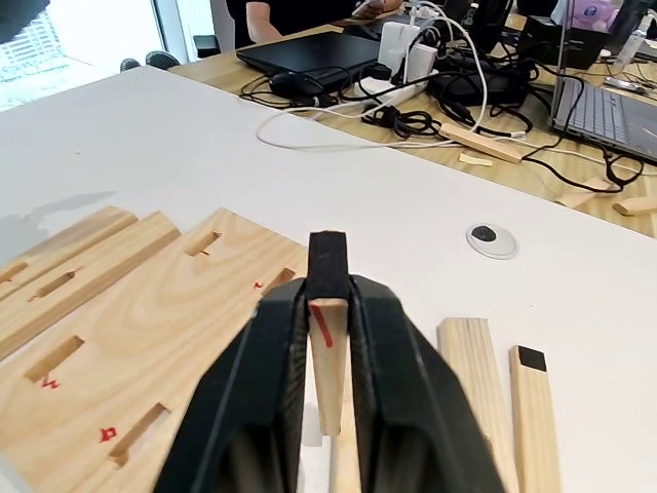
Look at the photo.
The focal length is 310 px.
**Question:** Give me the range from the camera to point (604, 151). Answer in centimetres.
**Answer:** 49.5 cm

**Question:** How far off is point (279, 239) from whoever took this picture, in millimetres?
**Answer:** 304 mm

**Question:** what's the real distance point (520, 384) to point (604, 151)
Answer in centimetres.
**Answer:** 47.4 cm

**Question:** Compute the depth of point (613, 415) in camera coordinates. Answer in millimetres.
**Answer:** 237 mm

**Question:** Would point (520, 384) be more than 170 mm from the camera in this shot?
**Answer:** yes

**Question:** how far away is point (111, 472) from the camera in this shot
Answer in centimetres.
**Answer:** 17.6 cm

